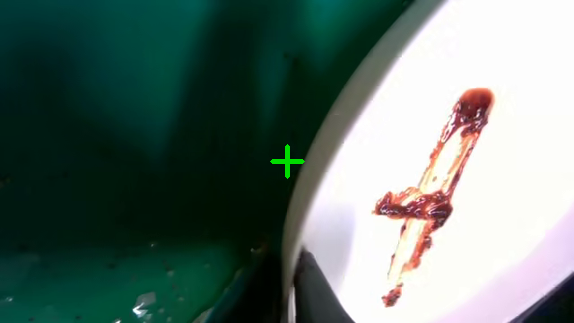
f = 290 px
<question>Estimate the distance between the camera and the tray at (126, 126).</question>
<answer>70 mm</answer>
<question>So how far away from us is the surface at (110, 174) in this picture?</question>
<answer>74 mm</answer>
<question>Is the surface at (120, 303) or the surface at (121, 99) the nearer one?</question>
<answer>the surface at (121, 99)</answer>
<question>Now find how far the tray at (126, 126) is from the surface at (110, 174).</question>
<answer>14 mm</answer>
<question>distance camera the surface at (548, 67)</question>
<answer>103 mm</answer>
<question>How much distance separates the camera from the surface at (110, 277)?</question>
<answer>88 mm</answer>
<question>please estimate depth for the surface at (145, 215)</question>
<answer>83 mm</answer>
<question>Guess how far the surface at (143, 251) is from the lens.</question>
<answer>88 mm</answer>
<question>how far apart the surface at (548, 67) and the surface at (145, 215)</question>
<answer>144 mm</answer>
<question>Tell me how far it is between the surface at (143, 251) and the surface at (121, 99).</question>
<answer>47 mm</answer>
